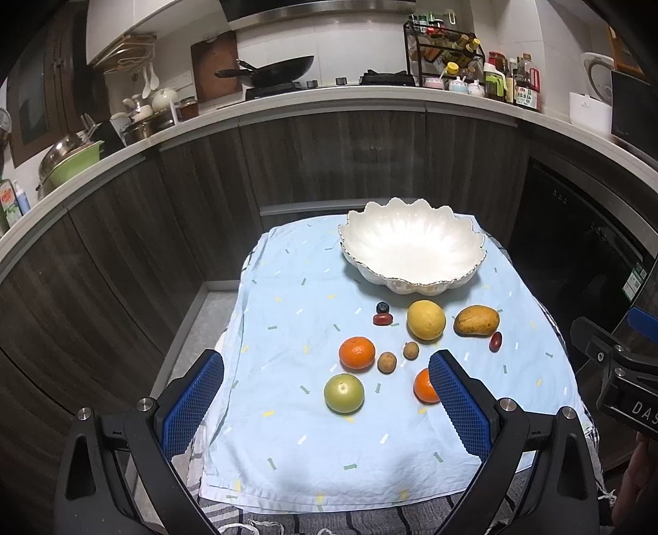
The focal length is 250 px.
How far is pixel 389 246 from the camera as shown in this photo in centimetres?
52.3

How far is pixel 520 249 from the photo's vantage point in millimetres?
751

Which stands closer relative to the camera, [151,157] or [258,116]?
[258,116]

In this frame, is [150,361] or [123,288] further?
[150,361]

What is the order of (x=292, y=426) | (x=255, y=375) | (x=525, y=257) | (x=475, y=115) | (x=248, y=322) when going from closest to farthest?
(x=292, y=426), (x=255, y=375), (x=248, y=322), (x=475, y=115), (x=525, y=257)

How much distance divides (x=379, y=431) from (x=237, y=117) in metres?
0.865

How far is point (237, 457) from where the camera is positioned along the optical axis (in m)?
0.234

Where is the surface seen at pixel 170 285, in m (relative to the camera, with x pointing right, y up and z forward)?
(-0.624, -0.022, 0.882)

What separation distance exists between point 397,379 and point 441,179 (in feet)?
2.331

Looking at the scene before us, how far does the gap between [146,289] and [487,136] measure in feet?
4.240

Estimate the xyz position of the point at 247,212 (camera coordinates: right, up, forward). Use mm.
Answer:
(-291, 251, 887)

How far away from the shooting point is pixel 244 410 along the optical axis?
285 millimetres

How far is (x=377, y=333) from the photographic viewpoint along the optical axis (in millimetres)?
368

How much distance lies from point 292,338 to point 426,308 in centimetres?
19.9

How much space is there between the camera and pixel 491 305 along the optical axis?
1.204 feet

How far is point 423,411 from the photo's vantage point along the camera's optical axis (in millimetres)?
263

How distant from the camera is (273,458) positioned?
0.778ft
